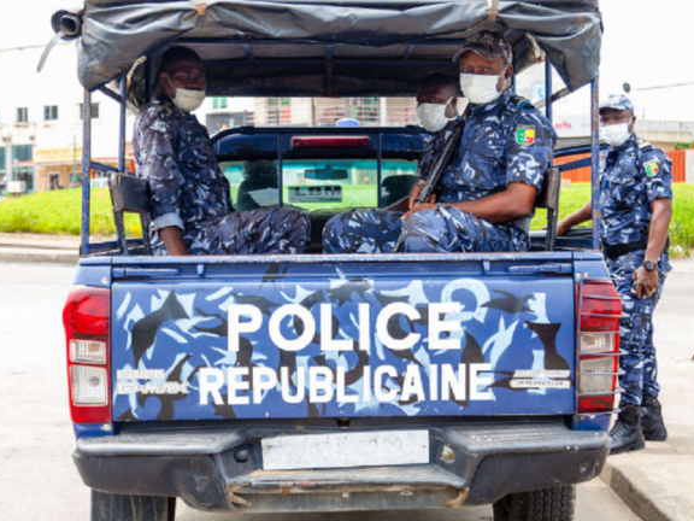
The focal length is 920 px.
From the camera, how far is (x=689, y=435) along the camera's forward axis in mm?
5464

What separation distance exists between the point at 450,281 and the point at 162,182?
6.03 ft

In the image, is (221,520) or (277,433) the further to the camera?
(221,520)

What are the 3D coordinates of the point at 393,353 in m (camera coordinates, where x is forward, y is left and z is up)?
(3.15, -0.16, -0.32)

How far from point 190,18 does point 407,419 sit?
1792mm

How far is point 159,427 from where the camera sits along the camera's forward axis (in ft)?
10.5

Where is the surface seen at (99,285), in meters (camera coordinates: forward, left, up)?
(3.15, 0.84, -0.08)

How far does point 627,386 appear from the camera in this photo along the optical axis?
17.1 ft

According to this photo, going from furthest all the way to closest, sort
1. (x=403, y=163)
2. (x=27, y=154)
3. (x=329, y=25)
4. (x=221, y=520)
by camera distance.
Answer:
(x=27, y=154), (x=403, y=163), (x=221, y=520), (x=329, y=25)

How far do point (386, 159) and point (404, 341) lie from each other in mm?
3726

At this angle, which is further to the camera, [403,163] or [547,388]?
[403,163]

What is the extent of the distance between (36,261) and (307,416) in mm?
15984

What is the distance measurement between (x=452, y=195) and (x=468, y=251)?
556 mm

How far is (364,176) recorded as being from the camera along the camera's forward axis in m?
6.71

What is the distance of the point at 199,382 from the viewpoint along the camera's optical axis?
314 cm

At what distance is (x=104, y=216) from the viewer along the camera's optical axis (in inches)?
871

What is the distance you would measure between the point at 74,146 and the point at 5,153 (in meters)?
14.3

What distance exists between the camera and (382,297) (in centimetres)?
315

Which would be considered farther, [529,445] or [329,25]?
[329,25]

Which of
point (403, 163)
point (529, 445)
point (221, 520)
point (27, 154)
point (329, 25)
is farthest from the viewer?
point (27, 154)

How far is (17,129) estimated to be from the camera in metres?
65.8

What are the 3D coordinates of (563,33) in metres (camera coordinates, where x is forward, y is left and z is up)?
(3.77, -0.90, 0.94)

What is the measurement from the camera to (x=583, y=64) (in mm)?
3893
